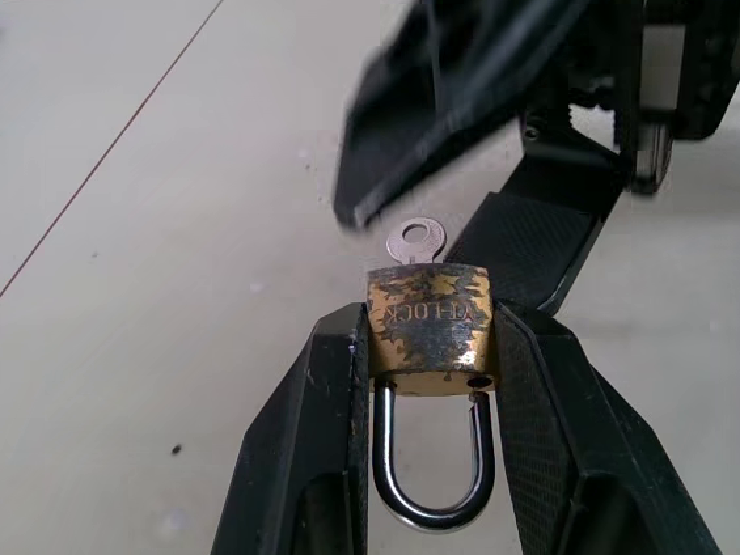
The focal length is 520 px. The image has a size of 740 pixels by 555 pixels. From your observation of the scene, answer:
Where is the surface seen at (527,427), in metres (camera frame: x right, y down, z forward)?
(0.022, 0.021, 0.073)

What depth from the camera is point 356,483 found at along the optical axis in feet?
0.20

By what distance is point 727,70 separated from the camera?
10.0 cm

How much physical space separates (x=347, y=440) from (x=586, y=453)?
28mm

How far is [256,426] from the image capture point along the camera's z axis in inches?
2.70

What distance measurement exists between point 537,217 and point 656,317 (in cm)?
10.8

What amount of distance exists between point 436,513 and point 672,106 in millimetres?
94

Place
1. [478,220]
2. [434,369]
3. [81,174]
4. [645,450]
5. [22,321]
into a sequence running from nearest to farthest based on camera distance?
[645,450], [434,369], [478,220], [22,321], [81,174]

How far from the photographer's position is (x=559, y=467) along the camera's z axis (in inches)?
2.40

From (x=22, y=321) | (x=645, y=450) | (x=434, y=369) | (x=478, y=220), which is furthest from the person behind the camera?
(x=22, y=321)

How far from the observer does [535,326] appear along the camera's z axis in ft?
0.27

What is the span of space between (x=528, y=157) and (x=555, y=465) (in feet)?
0.31

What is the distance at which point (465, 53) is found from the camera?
9.3 cm

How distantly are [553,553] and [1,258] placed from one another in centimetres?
23.2

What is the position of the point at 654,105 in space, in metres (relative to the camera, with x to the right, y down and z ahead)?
(0.060, -0.037, 0.107)

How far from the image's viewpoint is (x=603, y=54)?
0.10 metres

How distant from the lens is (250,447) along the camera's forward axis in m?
0.07

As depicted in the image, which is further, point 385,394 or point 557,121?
point 557,121

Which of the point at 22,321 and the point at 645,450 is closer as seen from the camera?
the point at 645,450

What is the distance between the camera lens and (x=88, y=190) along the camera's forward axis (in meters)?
0.24

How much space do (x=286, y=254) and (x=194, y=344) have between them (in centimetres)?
5.3

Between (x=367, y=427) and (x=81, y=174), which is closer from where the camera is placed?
(x=367, y=427)

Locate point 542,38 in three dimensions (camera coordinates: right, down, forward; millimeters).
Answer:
(32, -44, 94)
